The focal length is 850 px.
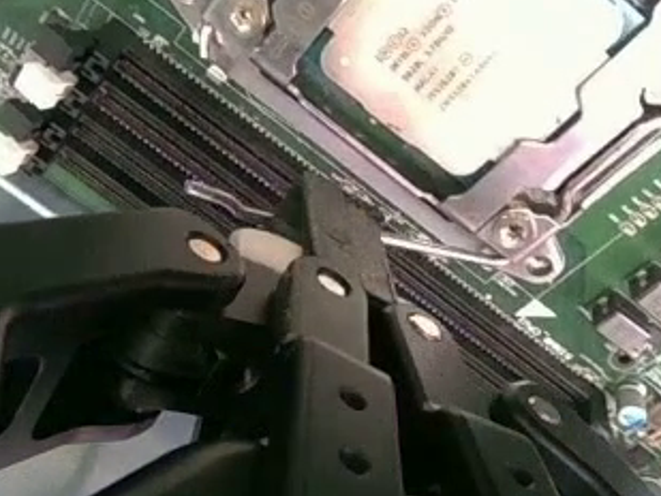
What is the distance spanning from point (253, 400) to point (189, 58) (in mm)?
99

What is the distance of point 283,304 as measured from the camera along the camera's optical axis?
0.116 metres

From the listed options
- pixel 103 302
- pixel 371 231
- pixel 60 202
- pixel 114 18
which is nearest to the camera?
pixel 103 302

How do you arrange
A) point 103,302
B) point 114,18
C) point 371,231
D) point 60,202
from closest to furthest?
point 103,302 < point 371,231 < point 114,18 < point 60,202

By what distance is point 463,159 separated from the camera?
0.564ft

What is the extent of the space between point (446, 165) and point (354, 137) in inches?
0.77

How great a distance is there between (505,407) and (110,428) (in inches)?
2.19

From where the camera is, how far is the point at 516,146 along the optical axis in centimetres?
16.9

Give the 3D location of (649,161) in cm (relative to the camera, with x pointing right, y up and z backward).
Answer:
(6.3, 1.7, -17.4)

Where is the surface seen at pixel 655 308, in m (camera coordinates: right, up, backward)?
(0.068, -0.013, -0.184)

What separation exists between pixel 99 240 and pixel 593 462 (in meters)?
0.072

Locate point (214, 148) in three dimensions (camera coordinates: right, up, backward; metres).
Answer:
(-0.026, 0.022, -0.189)

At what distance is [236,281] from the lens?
0.114 m

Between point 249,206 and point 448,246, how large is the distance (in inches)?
1.80

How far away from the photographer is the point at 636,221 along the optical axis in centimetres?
18.1

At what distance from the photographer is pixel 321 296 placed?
0.120 m

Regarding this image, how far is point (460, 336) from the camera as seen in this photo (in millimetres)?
206

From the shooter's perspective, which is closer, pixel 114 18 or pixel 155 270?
pixel 155 270

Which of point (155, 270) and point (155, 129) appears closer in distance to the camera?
point (155, 270)

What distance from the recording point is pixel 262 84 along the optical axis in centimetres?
17.6

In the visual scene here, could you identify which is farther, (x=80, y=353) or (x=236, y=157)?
(x=236, y=157)

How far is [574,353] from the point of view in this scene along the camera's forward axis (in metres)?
0.203

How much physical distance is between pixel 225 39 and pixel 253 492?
0.112 m
